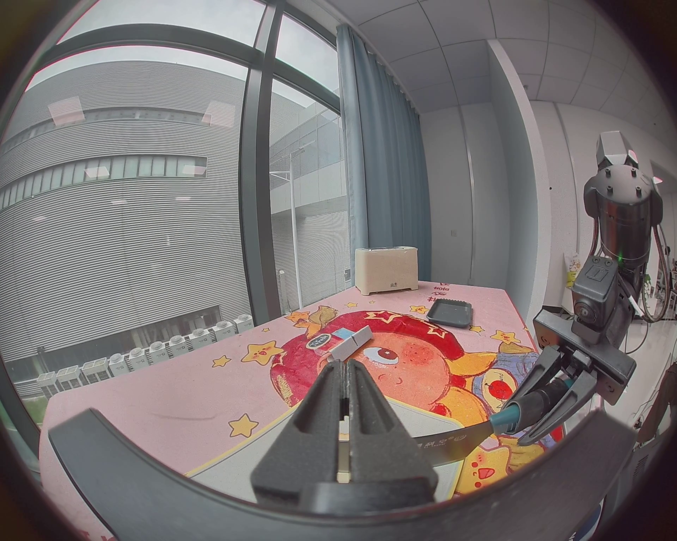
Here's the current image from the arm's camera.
Do you think the surface at <298, 217> or the surface at <447, 359> is closer to the camera?
(1) the surface at <447, 359>
(2) the surface at <298, 217>
1
Measure how far the surface at <441, 136> and the surface at <421, 200> are from each other.
(1) 2028 mm
(2) 1222 mm
(3) 3366 mm
2
What distance is the surface at <305, 288> from the camera at?
(1) 2378 mm
(2) 1101 mm
2
Quick one: depth of the surface at <421, 200>?
(1) 4319 mm
(2) 1017 mm
(3) 2096 mm
(4) 494 mm
3
Could you estimate how far the surface at <473, 274> is from the camera?
(1) 2246 mm
(2) 3481 mm
1
Please identify which of the surface at <441, 136> and the surface at <331, 318> is nearest the camera.
(1) the surface at <441, 136>
(2) the surface at <331, 318>
2
